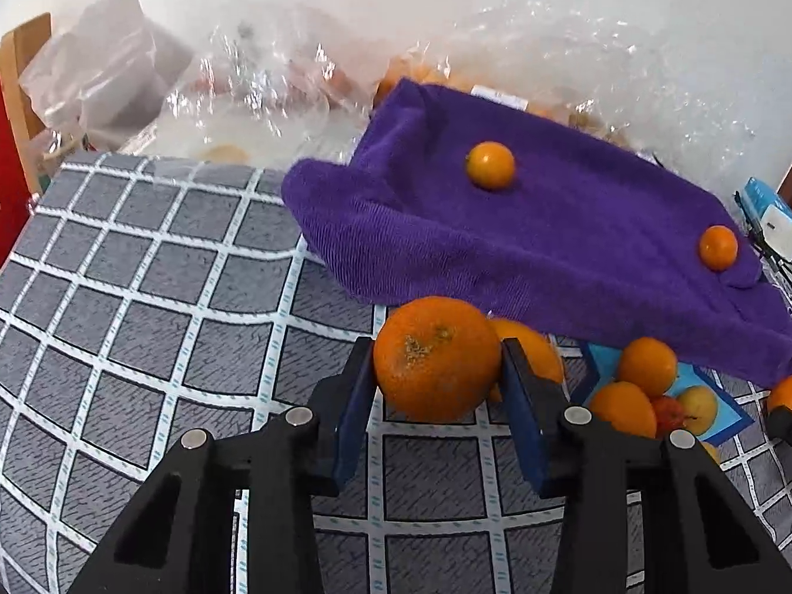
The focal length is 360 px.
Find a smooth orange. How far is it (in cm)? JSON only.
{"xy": [617, 402], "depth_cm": 12.5}
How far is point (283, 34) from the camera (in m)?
0.248
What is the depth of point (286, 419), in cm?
7.2
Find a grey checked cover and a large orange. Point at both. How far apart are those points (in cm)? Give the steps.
Grey checked cover: pixel (147, 309), depth ≈ 12.6 cm
Large orange: pixel (438, 349), depth ≈ 10.0 cm
Difference in the image plane ≈ 13.3 cm
Depth difference = 12.6 - 10.0 = 2.6 cm
Total distance = √(difference in the image plane² + depth difference²) = √(13.3² + 2.6²) = 13.6 cm
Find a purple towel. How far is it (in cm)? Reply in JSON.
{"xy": [588, 248], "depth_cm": 22.7}
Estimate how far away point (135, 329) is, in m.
0.117
